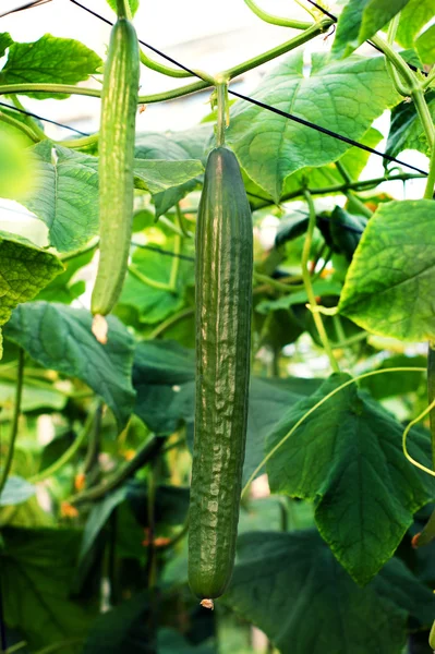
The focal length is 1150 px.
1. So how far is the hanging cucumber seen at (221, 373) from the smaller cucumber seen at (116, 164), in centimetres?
19.8 centimeters
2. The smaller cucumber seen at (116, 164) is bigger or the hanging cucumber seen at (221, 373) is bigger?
the hanging cucumber
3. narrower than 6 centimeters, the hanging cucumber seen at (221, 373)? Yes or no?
yes
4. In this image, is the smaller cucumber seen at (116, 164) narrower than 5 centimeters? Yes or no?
yes
